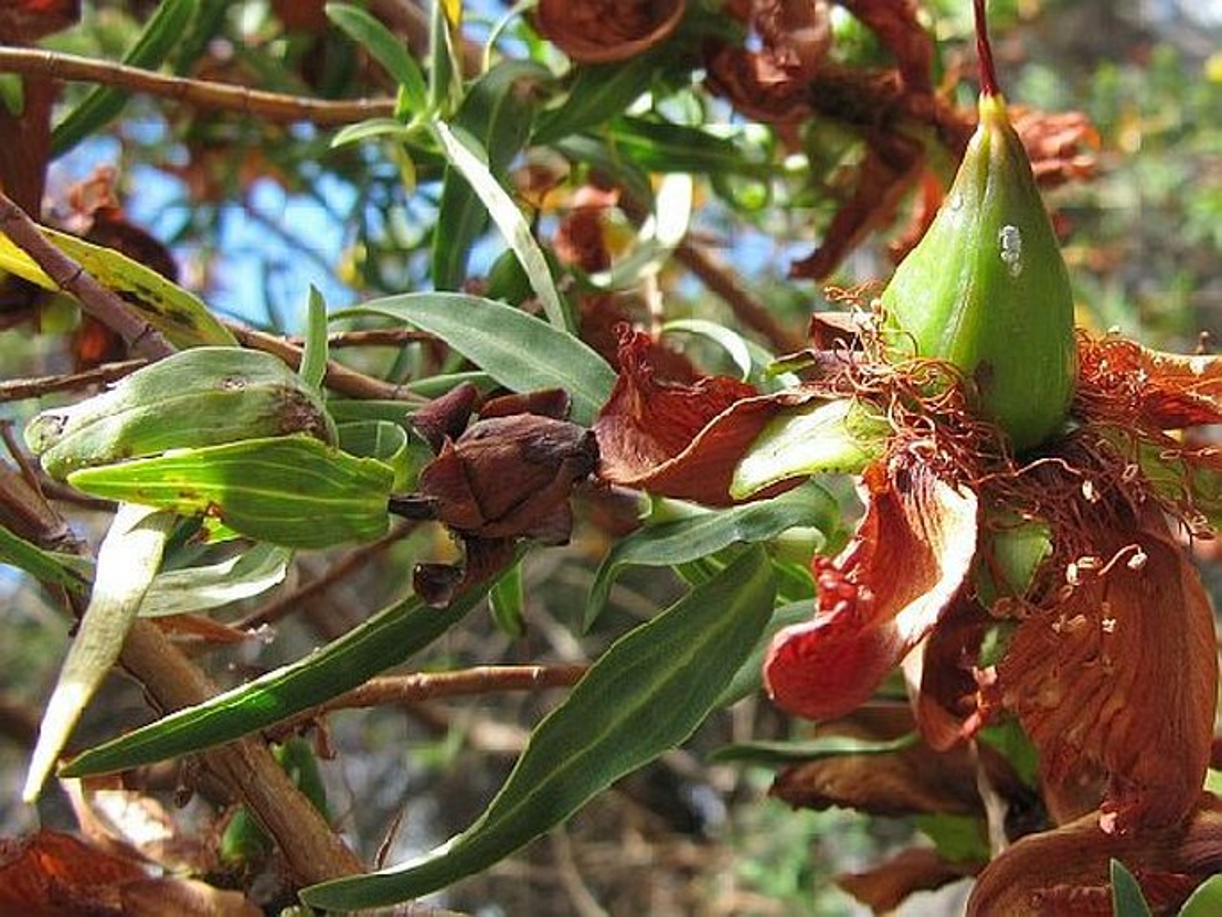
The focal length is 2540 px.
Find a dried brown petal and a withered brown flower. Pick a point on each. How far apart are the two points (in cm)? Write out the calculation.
Dried brown petal: at (1122, 675), depth ≈ 13.0 cm
Withered brown flower: at (496, 479), depth ≈ 13.0 cm
Difference across the image ≈ 3.4 cm
Depth difference = 13.0 - 13.0 = 0.0 cm
Distance = √(difference across the image² + depth difference²) = √(3.4² + 0.0²) = 3.4 cm
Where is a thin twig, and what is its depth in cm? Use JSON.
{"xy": [439, 689], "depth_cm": 14.4}
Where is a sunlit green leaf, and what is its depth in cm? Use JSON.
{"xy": [594, 730], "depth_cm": 13.2}
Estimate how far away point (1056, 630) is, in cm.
13.1
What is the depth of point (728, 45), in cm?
18.5
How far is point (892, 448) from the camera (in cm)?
13.4
